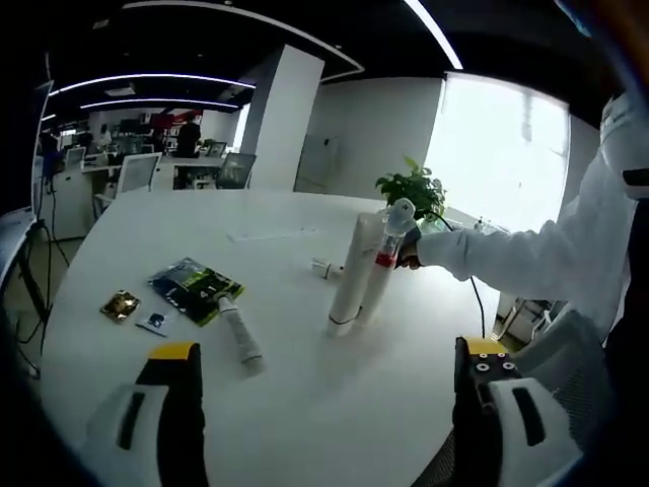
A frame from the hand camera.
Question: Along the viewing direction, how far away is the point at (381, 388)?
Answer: Its depth is about 0.222 m.

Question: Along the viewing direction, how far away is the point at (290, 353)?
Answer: Its depth is about 0.250 m.

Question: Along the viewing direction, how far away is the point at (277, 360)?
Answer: Its depth is about 0.234 m.

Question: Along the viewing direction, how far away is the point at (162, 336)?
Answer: Its depth is about 0.199 m.

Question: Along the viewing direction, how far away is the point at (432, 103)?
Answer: Its depth is about 2.090 m.

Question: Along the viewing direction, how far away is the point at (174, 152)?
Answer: Its depth is about 2.522 m.

